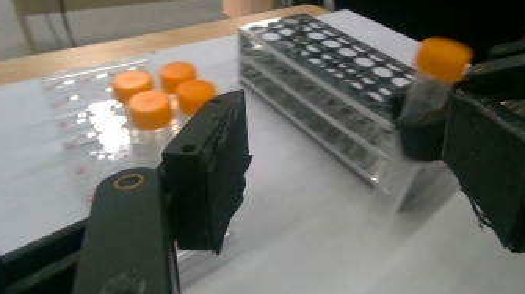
The perforated metal rack at pixel (x=317, y=74) is fixed in place. Closer to the camera or farther from it: which way does the orange-capped tube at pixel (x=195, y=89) have to go to reach it? -> farther
For grasp planning: is the width of the orange cap at pixel (x=444, y=57) less than 40 mm? -> yes
Is the orange cap at pixel (x=444, y=57) farther from the camera than the perforated metal rack at pixel (x=317, y=74)? Answer farther if so, closer if not. -> closer
On the image's horizontal axis, does the perforated metal rack at pixel (x=317, y=74) fall left or right of the orange-capped tube? -> right
